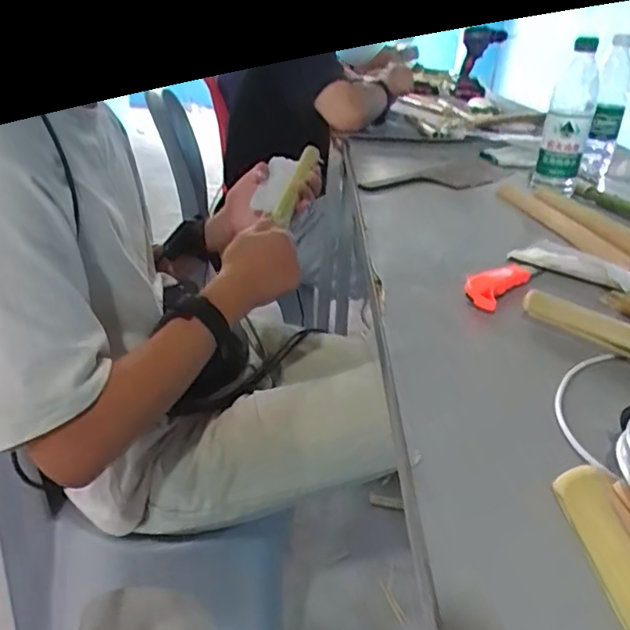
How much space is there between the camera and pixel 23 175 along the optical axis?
1.740 feet

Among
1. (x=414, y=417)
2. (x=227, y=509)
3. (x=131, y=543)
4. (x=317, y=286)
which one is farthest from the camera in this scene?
(x=317, y=286)

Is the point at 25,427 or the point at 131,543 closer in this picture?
the point at 25,427

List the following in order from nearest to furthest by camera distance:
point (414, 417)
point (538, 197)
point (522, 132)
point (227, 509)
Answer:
point (414, 417), point (227, 509), point (538, 197), point (522, 132)

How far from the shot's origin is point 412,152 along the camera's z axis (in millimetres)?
979

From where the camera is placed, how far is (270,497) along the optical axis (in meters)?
0.676

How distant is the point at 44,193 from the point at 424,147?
616 millimetres

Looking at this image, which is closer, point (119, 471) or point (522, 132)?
point (119, 471)

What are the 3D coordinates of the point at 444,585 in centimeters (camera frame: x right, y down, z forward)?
(6.2, 12.9, 28.2)

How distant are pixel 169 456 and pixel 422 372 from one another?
0.419 metres

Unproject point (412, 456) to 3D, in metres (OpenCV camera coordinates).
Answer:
(0.058, 0.084, 0.355)

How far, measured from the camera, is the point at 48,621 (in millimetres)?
818

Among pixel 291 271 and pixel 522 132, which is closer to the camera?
pixel 291 271

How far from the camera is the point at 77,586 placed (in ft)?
2.588

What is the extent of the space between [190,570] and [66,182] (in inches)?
20.12

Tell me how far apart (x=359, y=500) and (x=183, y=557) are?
560 mm

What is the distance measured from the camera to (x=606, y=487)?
1.048 feet

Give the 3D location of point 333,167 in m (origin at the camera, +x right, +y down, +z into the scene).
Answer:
(0.035, -0.281, 1.130)

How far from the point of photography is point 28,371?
540 mm

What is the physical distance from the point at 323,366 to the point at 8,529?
465 millimetres

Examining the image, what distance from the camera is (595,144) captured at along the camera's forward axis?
0.961 metres

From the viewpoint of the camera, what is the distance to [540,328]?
497mm

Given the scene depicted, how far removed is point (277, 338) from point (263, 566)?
0.318m
